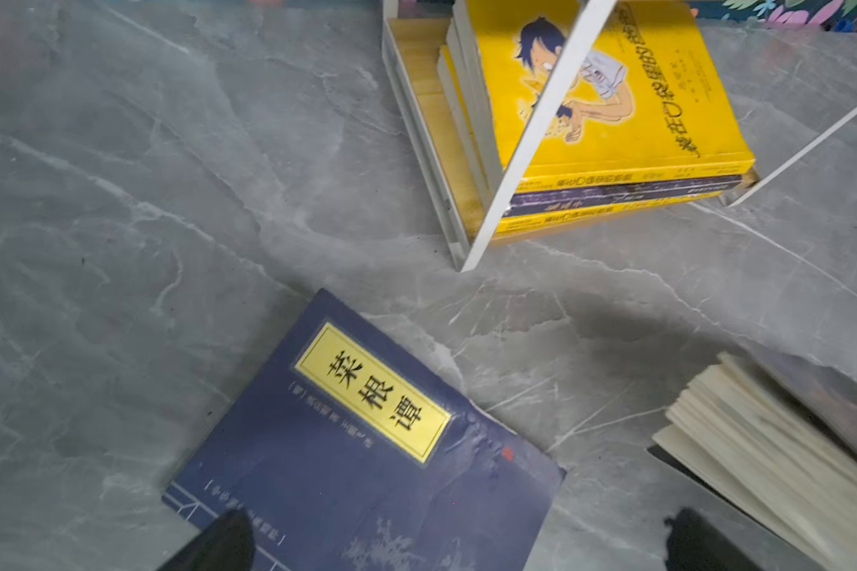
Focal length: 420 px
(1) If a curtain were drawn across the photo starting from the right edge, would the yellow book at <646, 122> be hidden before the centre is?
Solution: yes
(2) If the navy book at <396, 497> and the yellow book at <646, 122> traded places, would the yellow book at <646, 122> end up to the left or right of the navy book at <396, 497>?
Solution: left
